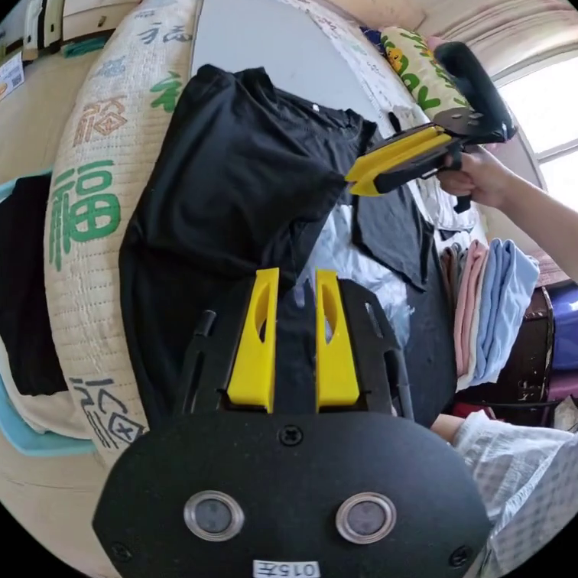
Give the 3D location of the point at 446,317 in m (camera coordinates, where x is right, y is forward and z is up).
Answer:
(0.339, 0.390, -0.070)

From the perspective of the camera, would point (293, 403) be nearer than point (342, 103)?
Yes

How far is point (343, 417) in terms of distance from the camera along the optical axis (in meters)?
0.052

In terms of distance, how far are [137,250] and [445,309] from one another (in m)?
0.529

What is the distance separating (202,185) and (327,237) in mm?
149

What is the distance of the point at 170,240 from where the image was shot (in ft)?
0.525

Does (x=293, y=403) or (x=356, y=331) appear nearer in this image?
(x=356, y=331)

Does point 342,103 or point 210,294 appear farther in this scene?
point 342,103

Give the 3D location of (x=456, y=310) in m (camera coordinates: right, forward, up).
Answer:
(0.401, 0.420, -0.062)

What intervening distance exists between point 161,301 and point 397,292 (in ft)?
0.986

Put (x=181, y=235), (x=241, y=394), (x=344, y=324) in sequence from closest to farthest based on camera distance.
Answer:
(x=241, y=394)
(x=344, y=324)
(x=181, y=235)

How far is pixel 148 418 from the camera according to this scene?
0.141 meters

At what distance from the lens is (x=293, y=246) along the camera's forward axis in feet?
0.707

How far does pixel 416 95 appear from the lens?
743 millimetres

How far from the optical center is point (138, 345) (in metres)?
0.147

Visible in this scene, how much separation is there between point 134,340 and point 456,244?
645 millimetres

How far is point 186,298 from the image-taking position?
0.553ft

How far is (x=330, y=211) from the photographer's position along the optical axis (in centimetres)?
24.2

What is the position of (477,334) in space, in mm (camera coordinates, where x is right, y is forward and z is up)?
(460, 399, -125)

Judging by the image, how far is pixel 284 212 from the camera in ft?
0.702

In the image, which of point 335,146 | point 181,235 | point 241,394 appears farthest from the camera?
point 335,146

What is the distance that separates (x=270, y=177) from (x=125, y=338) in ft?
0.688

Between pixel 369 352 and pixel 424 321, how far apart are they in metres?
0.335
